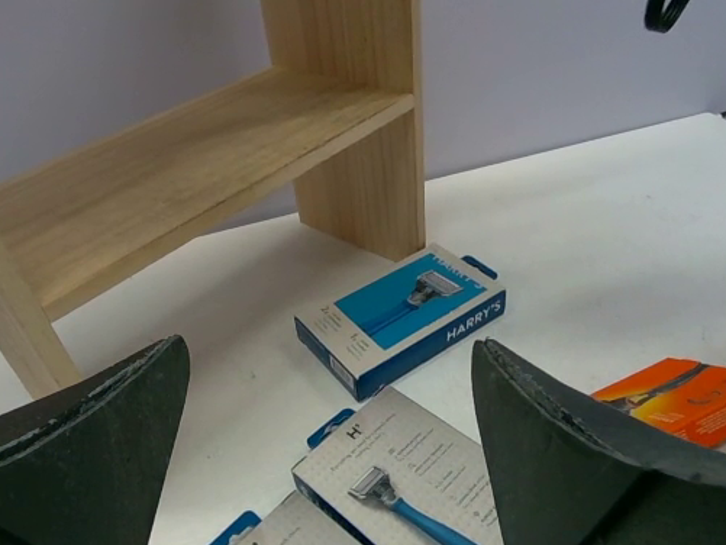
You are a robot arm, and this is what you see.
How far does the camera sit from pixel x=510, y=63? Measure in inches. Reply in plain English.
Seen from the camera, pixel x=510, y=63 lies at a depth of 30.8 inches.
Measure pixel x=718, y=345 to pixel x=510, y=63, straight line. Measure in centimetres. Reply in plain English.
The 3D distance between pixel x=718, y=345 and pixel x=510, y=63 comes to 45.0 centimetres.
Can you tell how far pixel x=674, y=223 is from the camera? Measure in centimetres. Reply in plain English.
From the lens, pixel x=674, y=223 is about 70.2 centimetres away.
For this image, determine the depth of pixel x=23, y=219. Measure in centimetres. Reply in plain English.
The range from the camera to pixel x=23, y=219 is 41.7 centimetres.
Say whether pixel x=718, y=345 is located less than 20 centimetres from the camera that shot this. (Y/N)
N
